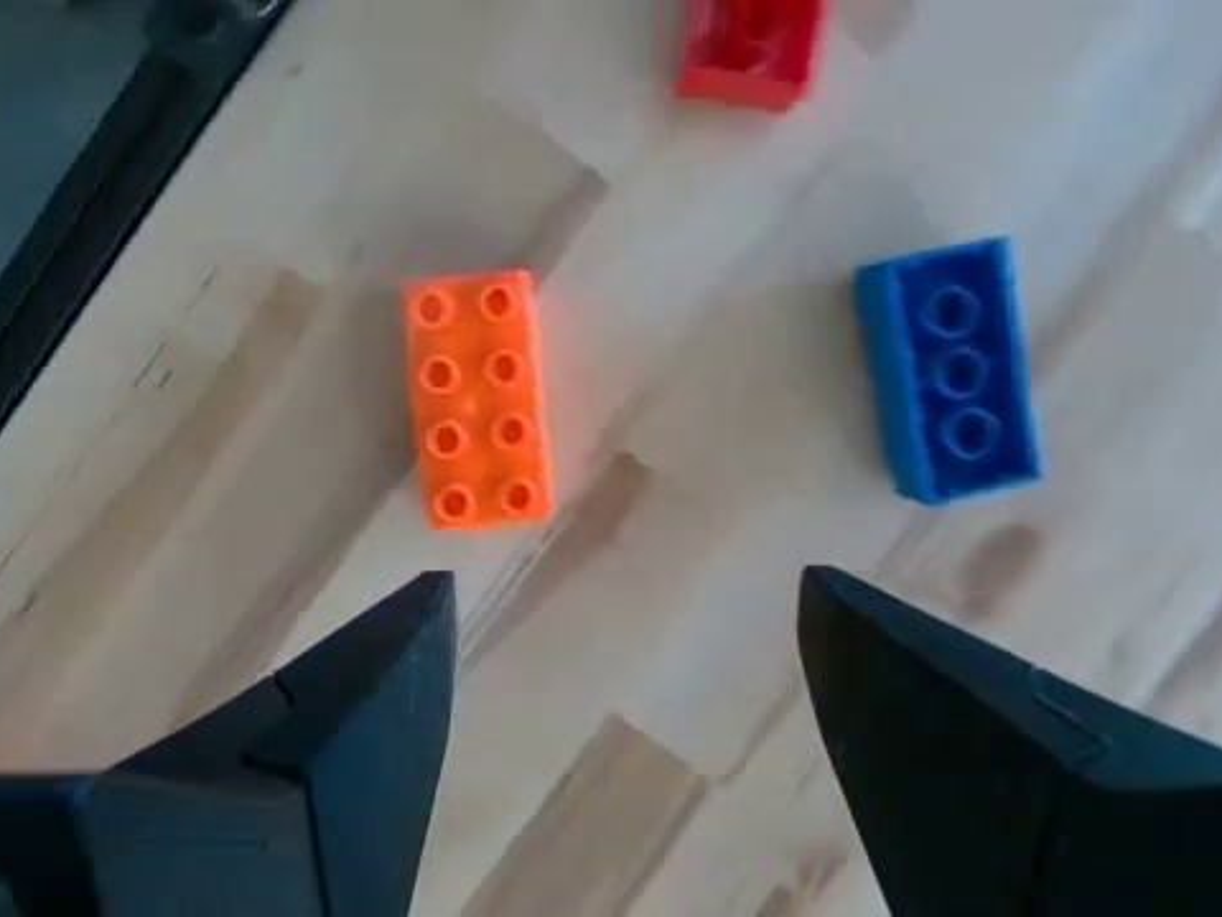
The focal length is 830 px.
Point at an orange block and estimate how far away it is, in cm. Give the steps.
Pixel: (479, 398)
Edges: (463, 277), (488, 525)
Span in pixels = √((488 − 463)² + (525 − 277)²) = 249 px
Physical span ≈ 6.3 cm
Distance from the camera = focal length × physical span ÷ span in pixels = 830 × 6.3 ÷ 249 = 21.0 cm
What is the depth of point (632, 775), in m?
0.243
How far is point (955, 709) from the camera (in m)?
0.071
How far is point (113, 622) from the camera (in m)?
0.229
